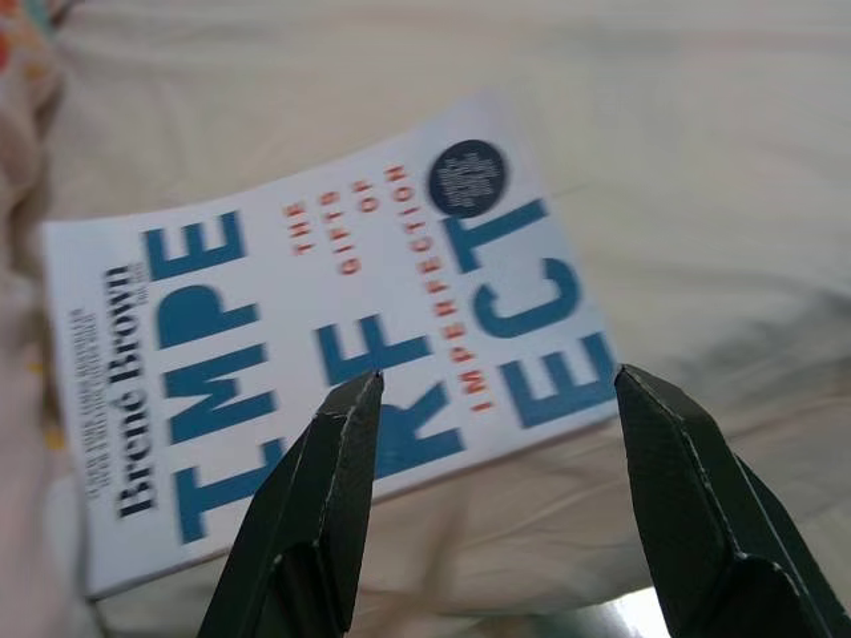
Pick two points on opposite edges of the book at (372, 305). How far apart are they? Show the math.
Actual size ≈ 19.2 cm
Endpoints: (64, 413), (565, 238)
Size in pixels = √((565 - 64)² + (413 - 238)²) = 531 px
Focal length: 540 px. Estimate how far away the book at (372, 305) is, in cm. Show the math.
Distance from the camera = focal length · actual size / size in pixels = 540 · 19.2 / 531 = 19.5 cm
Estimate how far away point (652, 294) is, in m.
0.218
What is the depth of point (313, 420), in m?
0.089
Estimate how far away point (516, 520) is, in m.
0.216
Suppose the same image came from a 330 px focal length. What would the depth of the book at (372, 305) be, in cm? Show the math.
Distance from the camera = focal length · actual size / size in pixels = 330 · 19.2 / 531 = 11.9 cm
